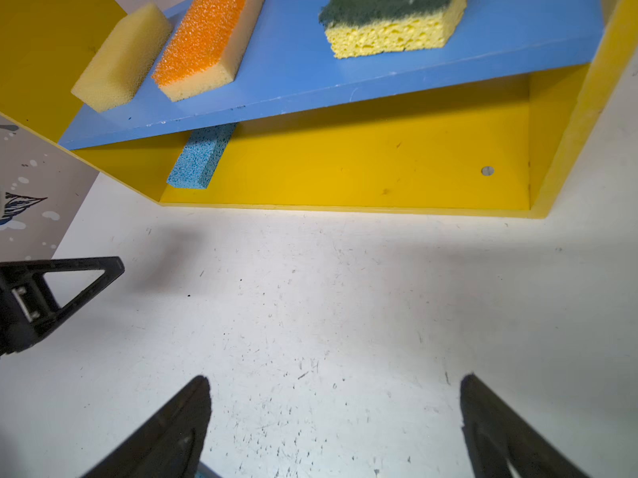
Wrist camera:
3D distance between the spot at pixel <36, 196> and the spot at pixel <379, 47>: 76.9cm
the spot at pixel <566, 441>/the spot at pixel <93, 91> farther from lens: the spot at pixel <93, 91>
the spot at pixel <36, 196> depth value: 59.7cm
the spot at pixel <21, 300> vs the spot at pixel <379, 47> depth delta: 9.4cm
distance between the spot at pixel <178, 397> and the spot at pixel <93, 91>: 32.7cm
